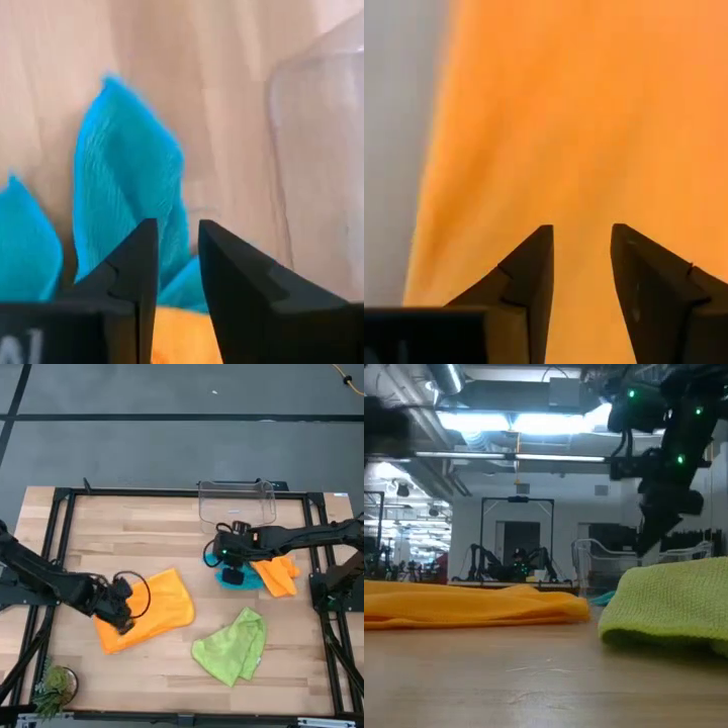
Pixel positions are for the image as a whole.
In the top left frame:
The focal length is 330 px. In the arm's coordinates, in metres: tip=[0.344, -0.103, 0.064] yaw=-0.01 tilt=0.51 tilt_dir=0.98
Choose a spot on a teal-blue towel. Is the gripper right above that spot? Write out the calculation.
Teal-blue towel: at (122, 177)
Spot straight below the gripper: (134, 223)
Gap right in the image: about -0.009 m
Gap up in the image: about 0.025 m
Image right, in the arm's axes = (cos(yaw), sin(yaw)) = (cos(-0.01), sin(-0.01)) = (1.000, -0.010)
Image up, in the arm's axes = (-sin(yaw), cos(yaw)) = (0.010, 1.000)
Move = gap right * image right + gap up * image up = -0.009 * (1.000, -0.010) + 0.025 * (0.010, 1.000) = (-0.009, 0.025) m
New position = tip + move = (0.344, -0.103) + (-0.009, 0.025) = (0.335, -0.078) m
Length of the move = sqrt((-0.009)^2 + 0.025^2) = 0.027 m
Lined up (within 0.02 m)? 0.027 >= 0.02, so no
